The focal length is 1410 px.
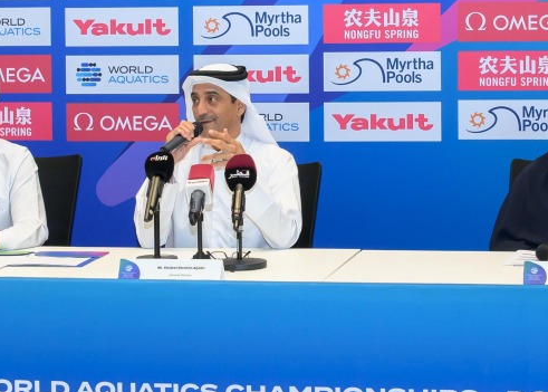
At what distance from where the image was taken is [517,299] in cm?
341

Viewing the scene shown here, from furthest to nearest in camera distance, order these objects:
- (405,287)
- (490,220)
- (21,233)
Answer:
(490,220) → (21,233) → (405,287)

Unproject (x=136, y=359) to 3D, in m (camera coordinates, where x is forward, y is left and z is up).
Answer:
(3.60, 0.34, -0.41)

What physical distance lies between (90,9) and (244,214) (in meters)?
1.48

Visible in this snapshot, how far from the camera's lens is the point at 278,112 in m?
5.38

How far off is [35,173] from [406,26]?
1510 mm

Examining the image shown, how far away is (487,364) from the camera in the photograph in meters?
3.44

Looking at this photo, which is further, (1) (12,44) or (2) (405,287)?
(1) (12,44)

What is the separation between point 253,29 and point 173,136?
1535mm

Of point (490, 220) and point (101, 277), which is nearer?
point (101, 277)

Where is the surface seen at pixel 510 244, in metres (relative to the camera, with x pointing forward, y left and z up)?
(4.51, -0.76, -0.16)

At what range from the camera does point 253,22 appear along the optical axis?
211 inches

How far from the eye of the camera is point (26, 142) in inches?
221

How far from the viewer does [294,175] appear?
4558mm

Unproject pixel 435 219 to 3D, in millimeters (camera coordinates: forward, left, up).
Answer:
(5310, -612, -89)

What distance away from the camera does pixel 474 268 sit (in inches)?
146

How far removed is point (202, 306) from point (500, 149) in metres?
2.02

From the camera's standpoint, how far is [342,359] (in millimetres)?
3499

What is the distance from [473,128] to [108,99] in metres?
1.42

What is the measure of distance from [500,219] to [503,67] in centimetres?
83

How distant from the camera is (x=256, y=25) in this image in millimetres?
5356

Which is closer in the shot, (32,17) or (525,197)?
(525,197)

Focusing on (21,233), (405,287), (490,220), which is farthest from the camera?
(490,220)
